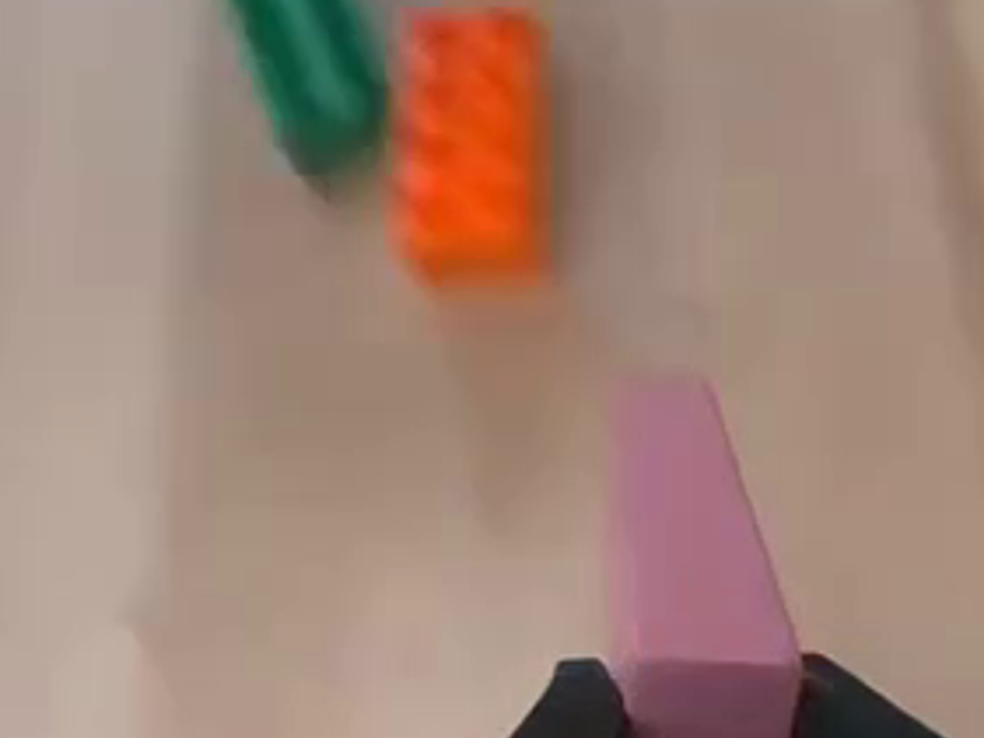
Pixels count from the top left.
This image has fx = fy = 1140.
Prompt: Give me the width of the orange block at <470, 64>, please. Measure in cm.
Response: around 3.4 cm

Prompt: Give the 3D distance separating the pink block at <698, 610> and the orange block at <470, 64>. Measure in cm.
Response: around 20.3 cm

Prompt: Could you check which is nearer to the camera, the pink block at <698, 610> or the orange block at <470, 64>?
Response: the pink block

